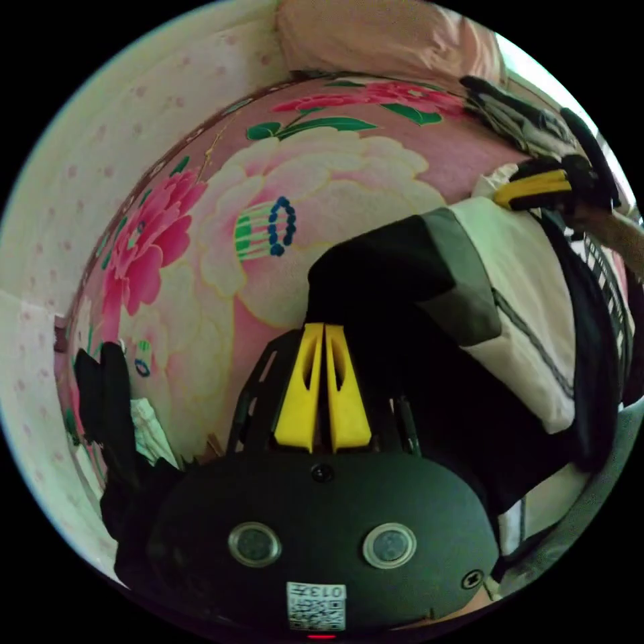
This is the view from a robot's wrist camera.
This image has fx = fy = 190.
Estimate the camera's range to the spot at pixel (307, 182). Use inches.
It's about 8.7 in away.
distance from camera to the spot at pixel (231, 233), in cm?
About 23.0 cm.
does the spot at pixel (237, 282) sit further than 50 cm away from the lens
Nope.
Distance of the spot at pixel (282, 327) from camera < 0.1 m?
Nope.
